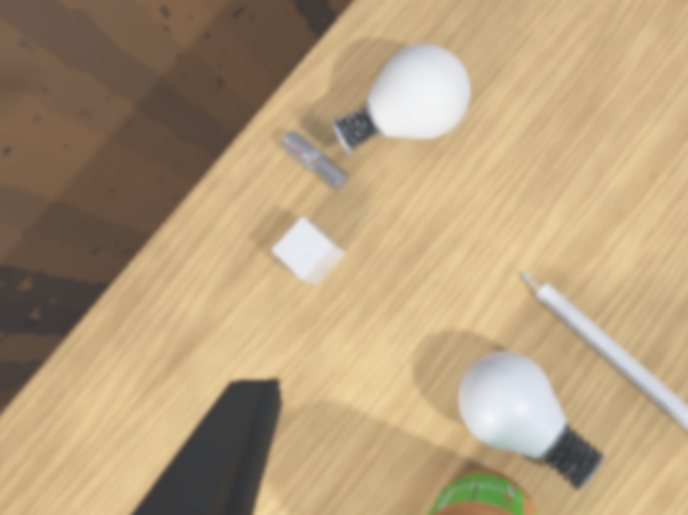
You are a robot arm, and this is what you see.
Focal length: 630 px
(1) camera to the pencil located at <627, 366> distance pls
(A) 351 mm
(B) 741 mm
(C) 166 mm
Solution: A
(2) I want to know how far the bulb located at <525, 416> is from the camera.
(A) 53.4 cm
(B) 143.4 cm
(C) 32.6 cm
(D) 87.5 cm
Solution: C
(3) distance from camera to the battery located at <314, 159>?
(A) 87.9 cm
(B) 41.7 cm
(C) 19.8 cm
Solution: B
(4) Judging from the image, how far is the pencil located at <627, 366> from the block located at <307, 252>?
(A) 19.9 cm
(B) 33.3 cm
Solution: A
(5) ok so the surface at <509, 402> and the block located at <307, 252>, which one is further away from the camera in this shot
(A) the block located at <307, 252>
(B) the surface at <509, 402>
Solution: A
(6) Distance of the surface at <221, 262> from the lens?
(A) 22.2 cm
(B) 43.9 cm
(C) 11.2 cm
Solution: B
